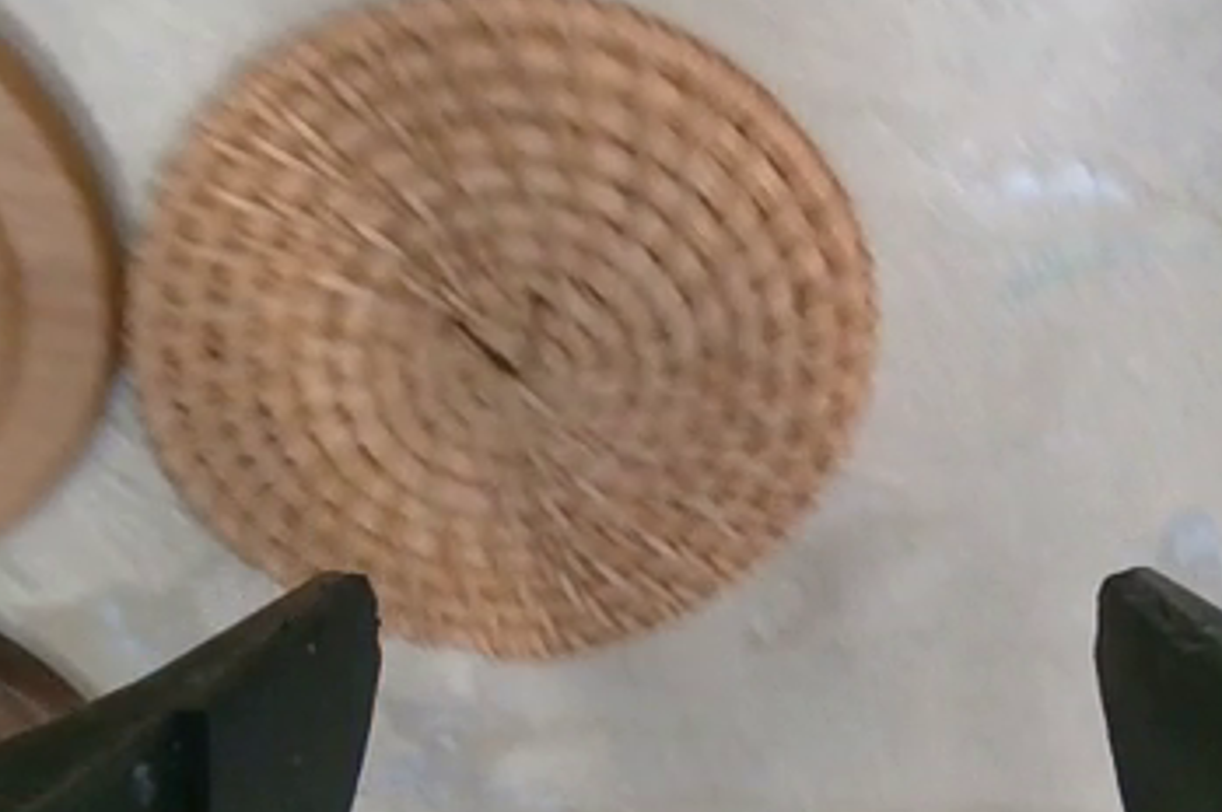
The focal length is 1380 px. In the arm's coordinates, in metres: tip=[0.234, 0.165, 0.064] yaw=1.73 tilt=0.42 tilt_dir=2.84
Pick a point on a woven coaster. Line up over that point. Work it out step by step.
Woven coaster: pixel (505, 299)
Where the gripper would land: (664, 384)
Offset right in the image ≈ -0.021 m
Offset up in the image ≈ 0.015 m
Image right, in the arm's axes = (cos(yaw), sin(yaw)) = (cos(1.73), sin(1.73)) = (-0.159, 0.987)
Image up, in the arm's axes = (-sin(yaw), cos(yaw)) = (-0.987, -0.159)
Move = offset right · image right + offset up · image up = -0.021 · (-0.159, 0.987) + 0.015 · (-0.987, -0.159) = (-0.011, -0.023) m
Goal = tip + move = (0.234, 0.165) + (-0.011, -0.023) = (0.223, 0.142) m
Distance to move = √((-0.011)² + (-0.023)²) = 0.025 m
Lined up before the move (within 0.02 m)? 0.025 ≥ 0.02, so no
